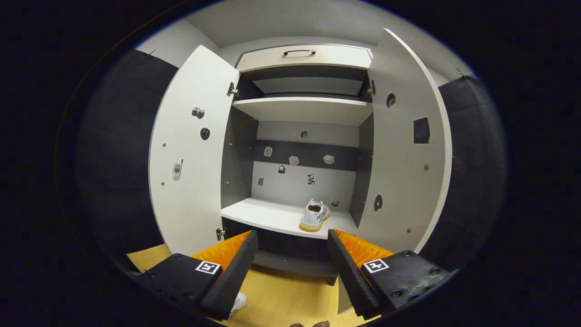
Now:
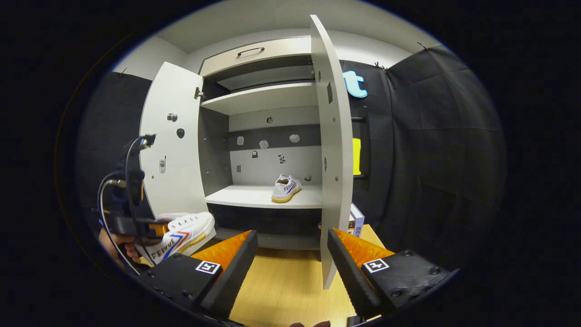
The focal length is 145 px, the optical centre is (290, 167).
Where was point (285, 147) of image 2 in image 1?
[316, 167]
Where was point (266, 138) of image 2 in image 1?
[297, 154]
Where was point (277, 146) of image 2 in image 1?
[308, 164]
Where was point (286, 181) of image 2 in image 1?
[317, 208]
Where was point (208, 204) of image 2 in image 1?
[222, 218]
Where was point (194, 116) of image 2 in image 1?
[223, 116]
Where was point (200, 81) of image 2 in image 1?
[236, 76]
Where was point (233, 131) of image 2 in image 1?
[262, 139]
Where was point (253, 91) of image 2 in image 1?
[299, 99]
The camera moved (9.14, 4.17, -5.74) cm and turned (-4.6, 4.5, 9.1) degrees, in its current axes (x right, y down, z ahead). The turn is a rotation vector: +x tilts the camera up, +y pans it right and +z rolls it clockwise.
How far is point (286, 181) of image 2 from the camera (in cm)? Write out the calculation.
In image 1: (317, 208)
Lens distortion: too large to triangulate
Depth ≈ 56.5 cm
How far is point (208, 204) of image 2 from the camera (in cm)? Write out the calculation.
In image 1: (222, 218)
Lens distortion: too large to triangulate
Depth ≈ 52.8 cm
